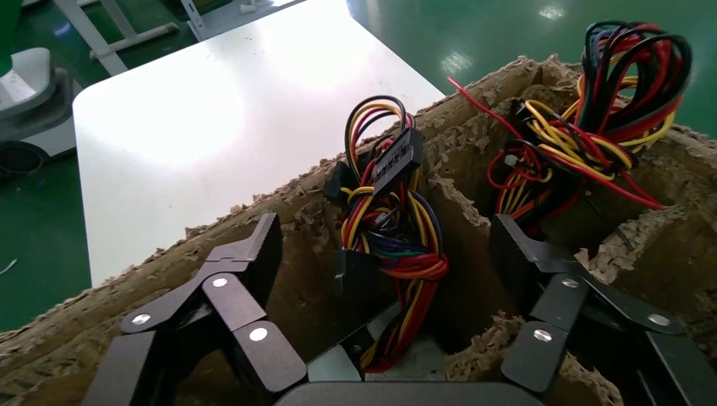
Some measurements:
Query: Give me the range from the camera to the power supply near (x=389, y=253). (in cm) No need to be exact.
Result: 18 centimetres
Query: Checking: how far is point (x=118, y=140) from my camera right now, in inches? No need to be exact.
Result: 25 inches
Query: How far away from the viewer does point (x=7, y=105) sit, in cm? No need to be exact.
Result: 130 centimetres
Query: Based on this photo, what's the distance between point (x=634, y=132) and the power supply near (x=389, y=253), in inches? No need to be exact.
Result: 5 inches
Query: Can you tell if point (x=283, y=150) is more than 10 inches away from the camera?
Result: yes
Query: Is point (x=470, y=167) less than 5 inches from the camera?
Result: no
